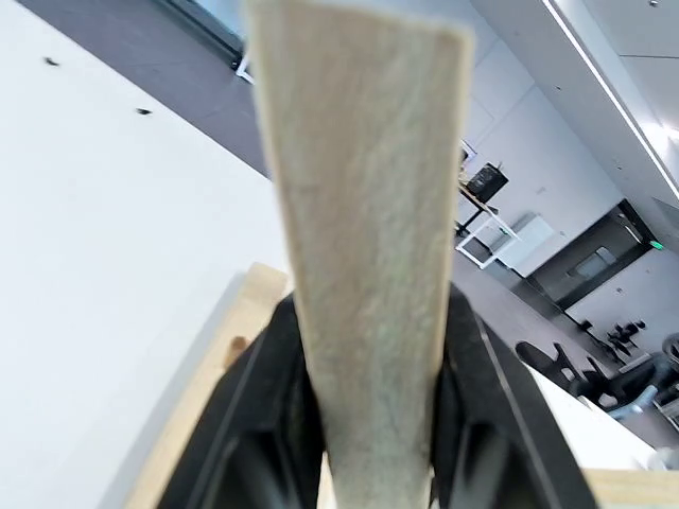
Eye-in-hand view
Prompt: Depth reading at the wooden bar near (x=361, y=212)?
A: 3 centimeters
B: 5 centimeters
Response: B: 5 centimeters

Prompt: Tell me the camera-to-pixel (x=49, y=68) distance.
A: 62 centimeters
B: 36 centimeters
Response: B: 36 centimeters

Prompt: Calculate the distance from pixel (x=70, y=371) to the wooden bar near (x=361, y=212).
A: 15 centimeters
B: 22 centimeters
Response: B: 22 centimeters

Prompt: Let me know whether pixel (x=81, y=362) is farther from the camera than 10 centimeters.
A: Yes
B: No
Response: A: Yes

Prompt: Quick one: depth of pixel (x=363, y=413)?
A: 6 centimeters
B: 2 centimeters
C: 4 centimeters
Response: A: 6 centimeters

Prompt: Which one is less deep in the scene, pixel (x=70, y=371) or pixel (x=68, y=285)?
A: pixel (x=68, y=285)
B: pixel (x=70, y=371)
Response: B: pixel (x=70, y=371)

